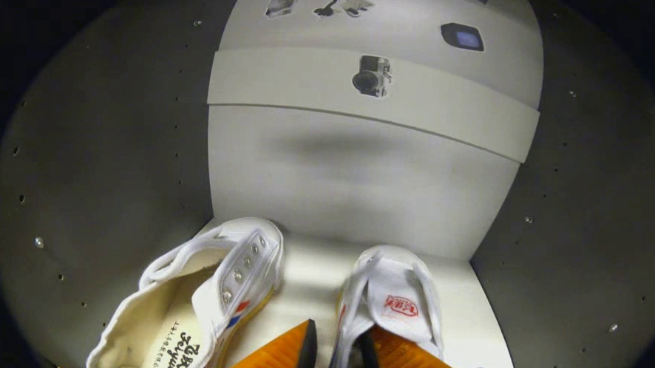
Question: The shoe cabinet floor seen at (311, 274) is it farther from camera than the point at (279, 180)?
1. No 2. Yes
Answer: 1. No

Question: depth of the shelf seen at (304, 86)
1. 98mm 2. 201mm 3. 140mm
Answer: 2. 201mm

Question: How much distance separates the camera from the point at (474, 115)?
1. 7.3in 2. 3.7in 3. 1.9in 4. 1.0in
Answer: 1. 7.3in

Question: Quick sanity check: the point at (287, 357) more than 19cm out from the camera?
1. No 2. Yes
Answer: 1. No

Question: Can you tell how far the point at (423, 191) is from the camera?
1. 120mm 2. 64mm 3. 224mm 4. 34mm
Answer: 3. 224mm

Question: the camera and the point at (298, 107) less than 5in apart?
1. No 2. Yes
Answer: 1. No

